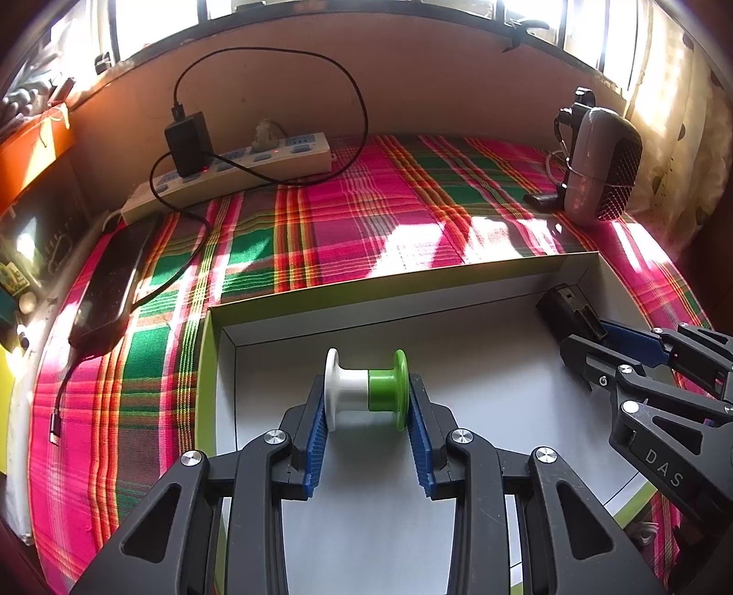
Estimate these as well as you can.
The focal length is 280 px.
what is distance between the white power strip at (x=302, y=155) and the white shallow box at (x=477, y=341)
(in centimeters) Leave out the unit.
23.5
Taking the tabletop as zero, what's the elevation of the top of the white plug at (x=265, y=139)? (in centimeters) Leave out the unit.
5.2
